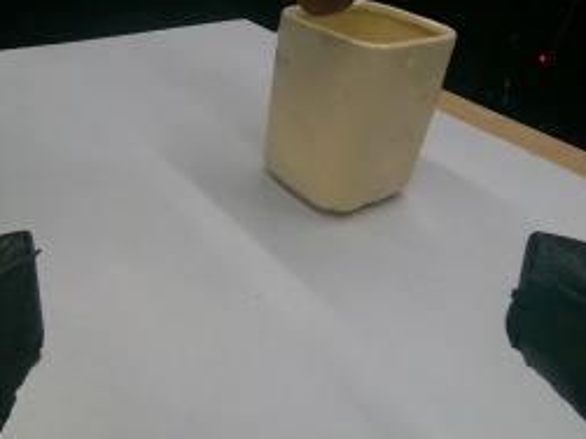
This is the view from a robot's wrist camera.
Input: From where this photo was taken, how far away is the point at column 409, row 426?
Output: 216 mm
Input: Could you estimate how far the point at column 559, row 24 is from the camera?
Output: 1788 mm
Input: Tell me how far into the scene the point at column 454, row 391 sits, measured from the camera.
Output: 234 mm
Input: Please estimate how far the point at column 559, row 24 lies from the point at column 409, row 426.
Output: 1920 mm
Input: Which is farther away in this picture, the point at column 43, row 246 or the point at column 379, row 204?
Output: the point at column 379, row 204
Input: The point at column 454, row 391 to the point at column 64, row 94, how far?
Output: 369 mm
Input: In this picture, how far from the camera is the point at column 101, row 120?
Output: 388 mm
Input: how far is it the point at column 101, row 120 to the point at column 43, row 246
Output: 156 mm
